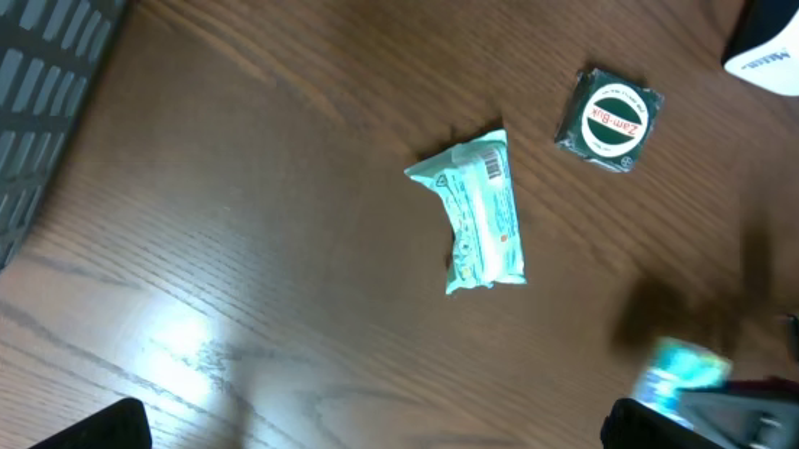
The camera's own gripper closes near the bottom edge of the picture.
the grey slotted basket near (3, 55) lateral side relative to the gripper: left
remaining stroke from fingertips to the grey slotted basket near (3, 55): 14.7 centimeters
